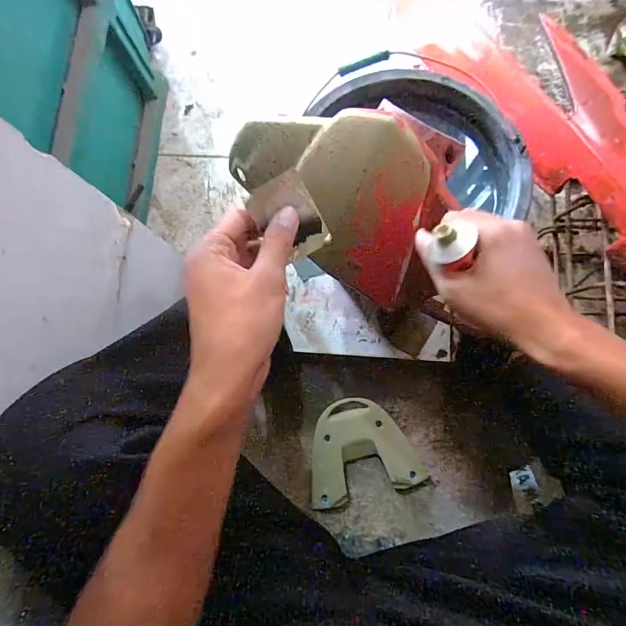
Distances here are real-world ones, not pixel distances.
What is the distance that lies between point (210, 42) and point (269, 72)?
0.164 metres

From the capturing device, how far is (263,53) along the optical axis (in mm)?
854

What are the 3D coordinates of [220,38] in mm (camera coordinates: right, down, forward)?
(-217, -641, 863)

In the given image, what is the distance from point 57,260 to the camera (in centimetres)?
32.0

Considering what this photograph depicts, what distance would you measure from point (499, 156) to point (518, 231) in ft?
1.017

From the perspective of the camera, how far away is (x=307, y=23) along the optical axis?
2.856ft

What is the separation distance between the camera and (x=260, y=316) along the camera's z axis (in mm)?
232

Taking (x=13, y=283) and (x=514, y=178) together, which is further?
(x=514, y=178)

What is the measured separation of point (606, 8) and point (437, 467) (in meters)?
0.993

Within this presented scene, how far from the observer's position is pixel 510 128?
1.640 feet

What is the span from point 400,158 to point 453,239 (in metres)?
0.108

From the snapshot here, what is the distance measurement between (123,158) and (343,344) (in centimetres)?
55.2

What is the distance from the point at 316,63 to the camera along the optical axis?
842mm

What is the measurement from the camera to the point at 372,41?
82.3 cm

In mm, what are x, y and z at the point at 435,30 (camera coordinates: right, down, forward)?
(258, -596, 792)

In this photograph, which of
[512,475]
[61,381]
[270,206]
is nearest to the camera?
[270,206]

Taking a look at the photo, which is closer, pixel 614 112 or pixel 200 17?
pixel 614 112

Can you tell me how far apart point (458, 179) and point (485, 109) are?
9.6 centimetres

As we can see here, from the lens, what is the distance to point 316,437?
72.6cm

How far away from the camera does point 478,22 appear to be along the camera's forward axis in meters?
0.799

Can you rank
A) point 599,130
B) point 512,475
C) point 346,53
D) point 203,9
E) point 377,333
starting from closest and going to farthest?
point 599,130
point 512,475
point 377,333
point 346,53
point 203,9

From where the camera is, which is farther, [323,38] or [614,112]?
[323,38]

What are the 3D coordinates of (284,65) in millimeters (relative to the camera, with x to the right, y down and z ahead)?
(-65, -564, 848)
